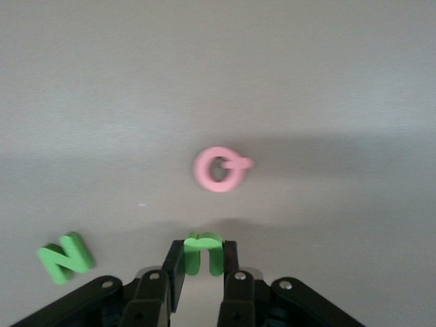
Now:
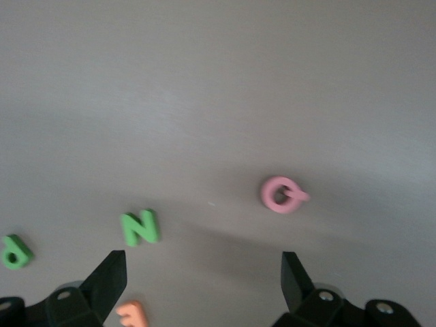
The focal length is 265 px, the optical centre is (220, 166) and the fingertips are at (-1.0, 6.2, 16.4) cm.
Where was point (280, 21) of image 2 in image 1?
out of view
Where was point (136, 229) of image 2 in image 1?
[59, 261]
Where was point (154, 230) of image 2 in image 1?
[82, 256]
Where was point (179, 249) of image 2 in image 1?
[120, 270]
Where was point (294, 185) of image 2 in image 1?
[231, 153]
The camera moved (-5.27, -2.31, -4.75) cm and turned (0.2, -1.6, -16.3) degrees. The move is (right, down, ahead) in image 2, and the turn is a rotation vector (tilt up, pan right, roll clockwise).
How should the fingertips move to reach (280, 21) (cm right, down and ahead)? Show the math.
Match in image 1: out of view, so can't triangulate
Estimated depth ≈ 23.5 cm
Right of the camera ≈ 5.4 cm
Down from the camera ≈ -13.0 cm
Offset = (right, down, depth) - fingertips = (5.4, -13.0, 23.5) - (-1.0, 6.2, 16.4) = (6.4, -19.2, 7.1) cm
Between the fingers? no
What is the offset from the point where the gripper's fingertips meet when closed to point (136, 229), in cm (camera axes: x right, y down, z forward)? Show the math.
Match in image 1: (59, 261)
Lens distortion: small
With the camera's turn undone = (59, 261) rotated by (-0.2, 1.6, 16.3) degrees = (49, 213)
Disparity in x = 49 - 136 = -87 px
Pixels from centre = 49 - 220 = -171 px
Depth = (focal length · move right - pixels from centre · move ahead) / disparity = (265 · (-5.27) - (-171) · (-4.75)) / (-87) = (-1396.55 - 812.25) / (-87) = -2208.8 / (-87) = 25.4 cm
Right of the camera = (x - centre x) · depth / focal length = (136 - 220) · 25.4 / 265 = -8.1 cm
Down from the camera = (y - centre y) · depth / focal length = (229 - 166) · 25.4 / 265 = 6.0 cm
Offset = (right, down, depth) - fingertips = (-8.1, 6.0, 25.4) - (-1.0, 6.2, 16.4) = (-7.1, -0.2, 9.0) cm
Between the fingers? no
